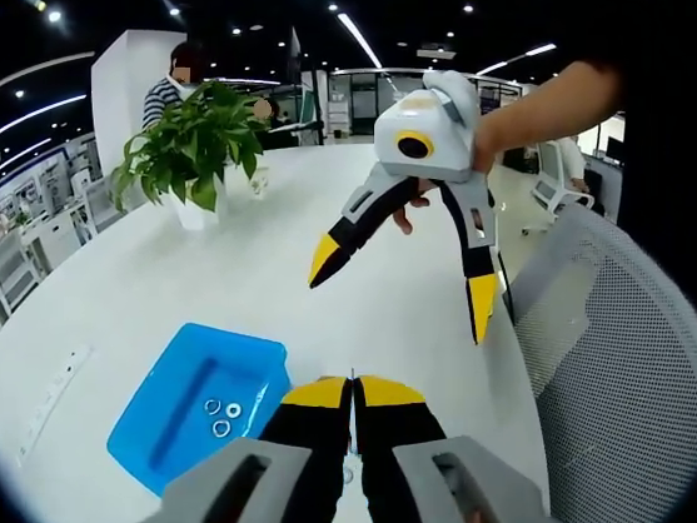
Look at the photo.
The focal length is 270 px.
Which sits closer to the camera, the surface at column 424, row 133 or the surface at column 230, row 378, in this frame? the surface at column 424, row 133
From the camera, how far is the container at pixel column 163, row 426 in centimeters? roughly 16.8 centimeters
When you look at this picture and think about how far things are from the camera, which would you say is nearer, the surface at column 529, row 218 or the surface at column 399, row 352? the surface at column 399, row 352
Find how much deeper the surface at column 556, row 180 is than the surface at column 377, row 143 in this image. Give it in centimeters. roughly 123.7 centimeters
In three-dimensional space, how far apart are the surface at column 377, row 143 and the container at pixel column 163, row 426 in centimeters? roughly 32.0 centimeters
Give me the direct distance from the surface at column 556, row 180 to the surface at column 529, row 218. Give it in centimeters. roughly 100.8 centimeters
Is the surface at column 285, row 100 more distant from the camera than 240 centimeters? yep
